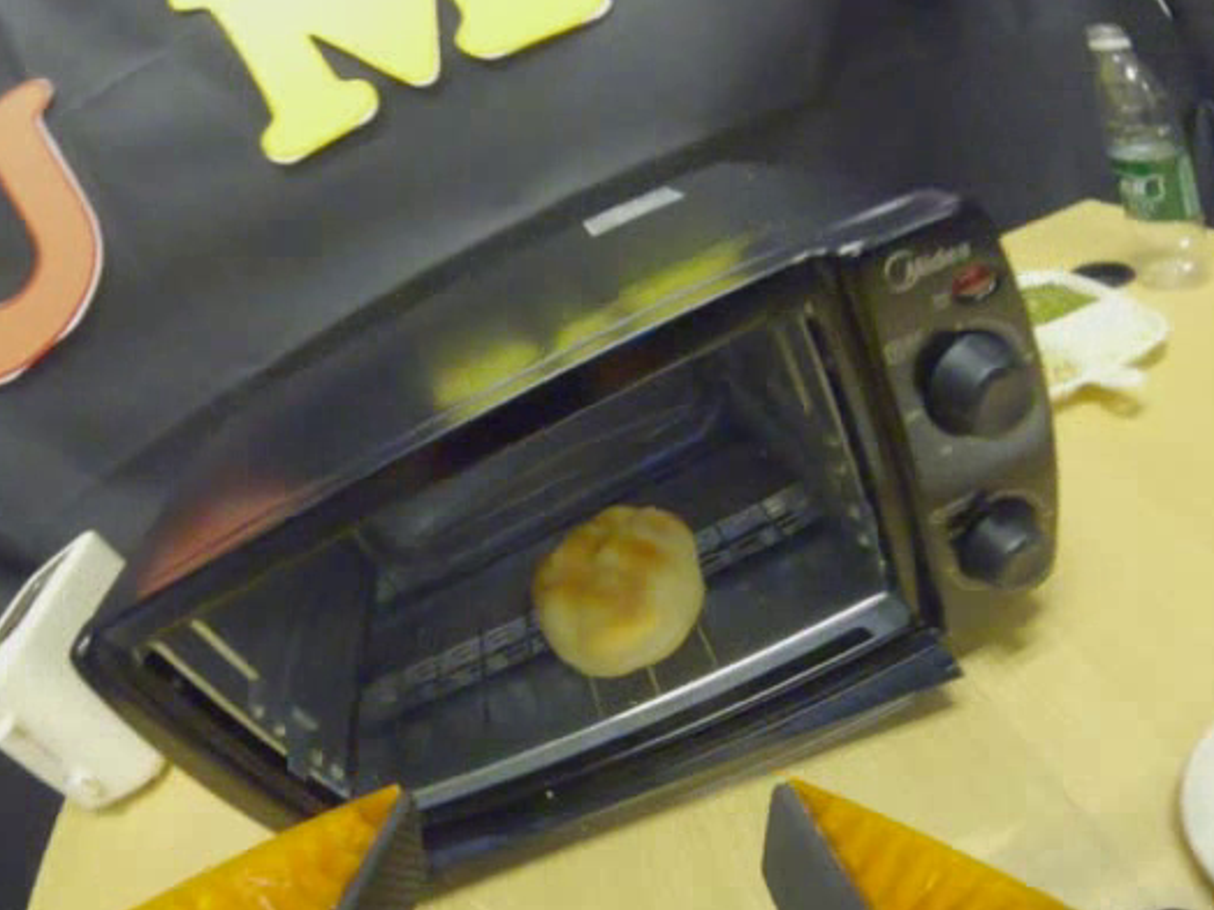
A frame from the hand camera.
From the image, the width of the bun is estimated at 0.078 m.
